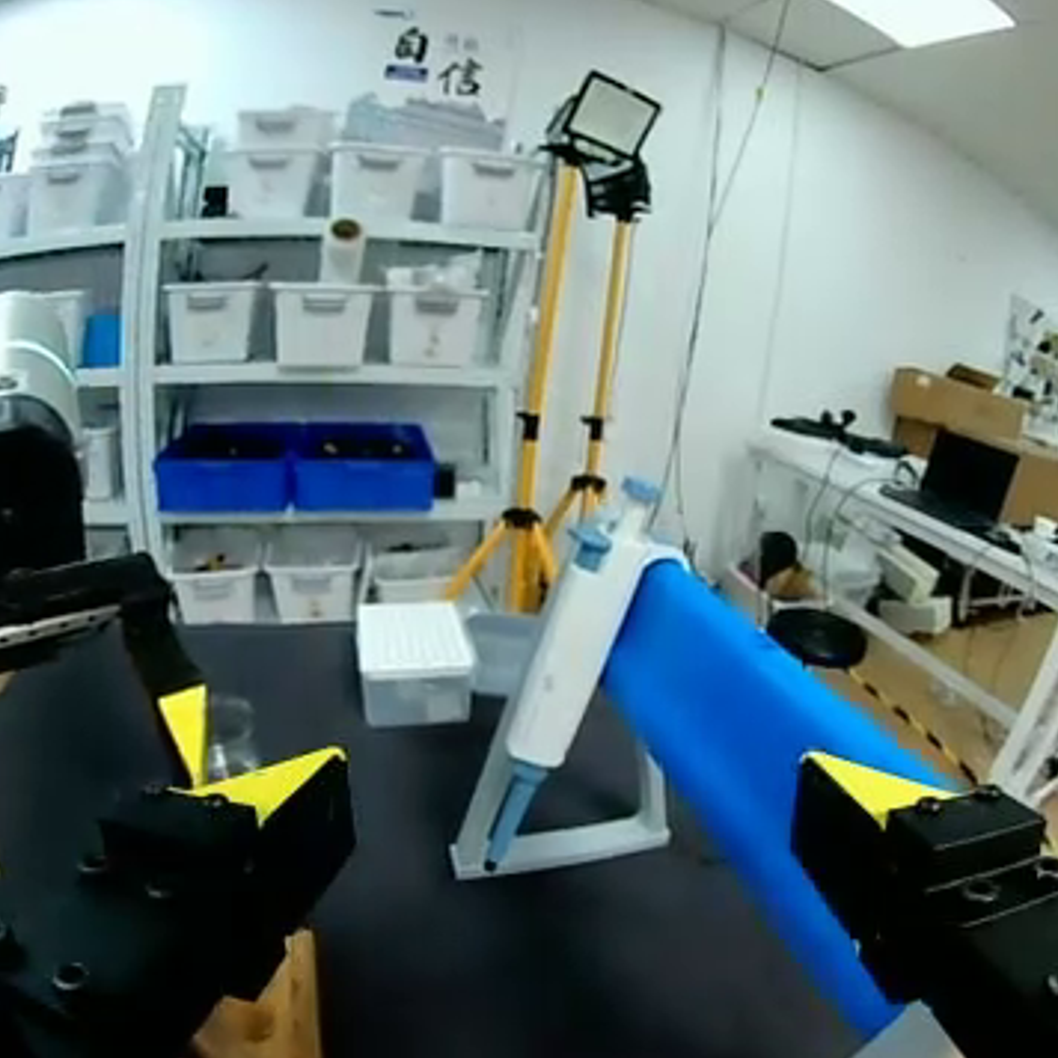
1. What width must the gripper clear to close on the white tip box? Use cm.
10.8 cm.
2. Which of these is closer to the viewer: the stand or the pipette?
The pipette.
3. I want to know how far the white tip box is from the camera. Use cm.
54.0 cm.
